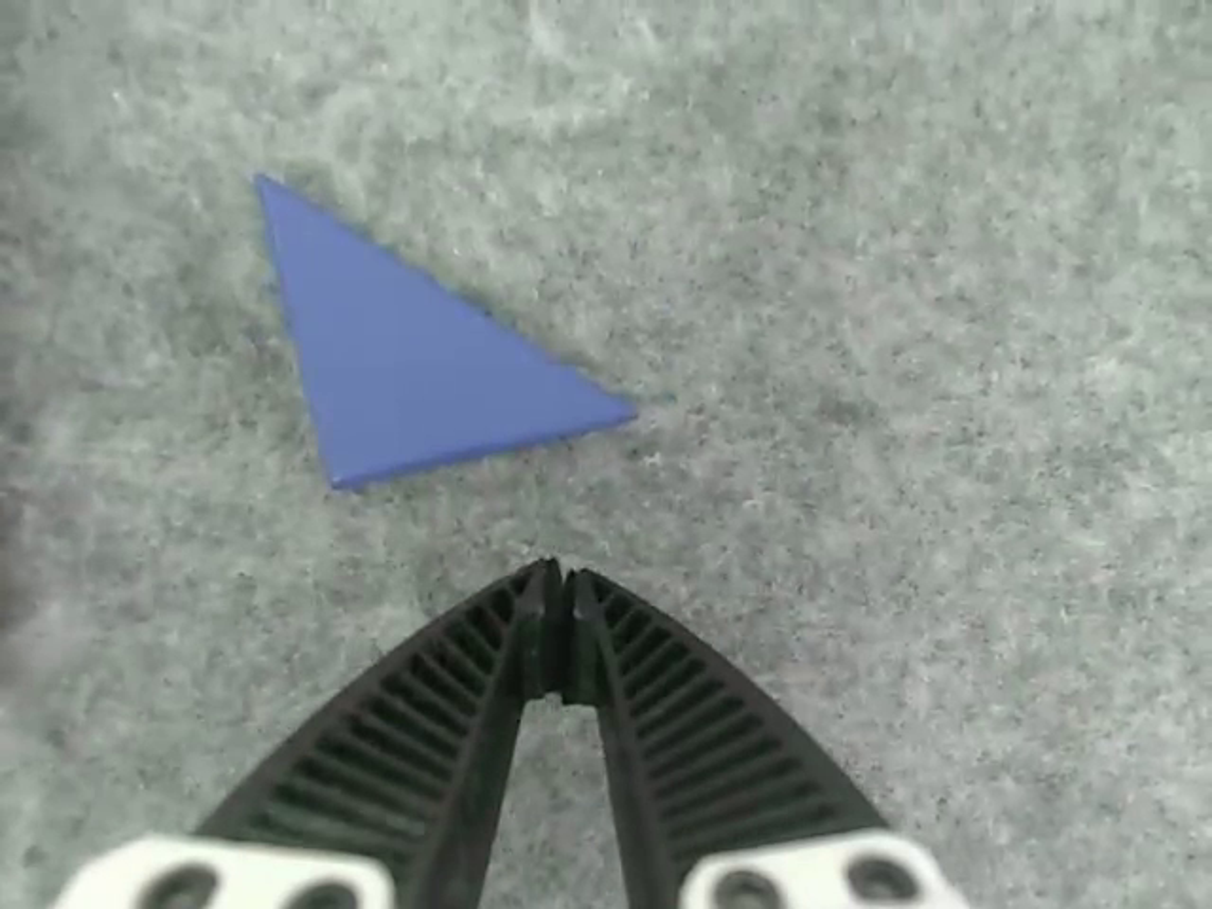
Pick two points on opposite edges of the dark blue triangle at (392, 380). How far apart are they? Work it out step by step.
Real size ≈ 3.3 cm
Opposite edges: (330, 480), (449, 291)
Size in pixels = √((449 - 330)² + (480 - 291)²) = 223 px
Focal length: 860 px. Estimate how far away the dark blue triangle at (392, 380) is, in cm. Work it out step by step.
Distance from the camera = focal length × real size / size in pixels = 860 × 3.3 / 223 = 12.7 cm
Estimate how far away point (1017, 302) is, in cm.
15.4
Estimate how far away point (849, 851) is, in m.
0.076
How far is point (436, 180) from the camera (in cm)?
13.9
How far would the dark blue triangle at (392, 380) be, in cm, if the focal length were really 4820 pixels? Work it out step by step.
Distance from the camera = focal length × real size / size in pixels = 4820 × 3.3 / 223 = 71.3 cm
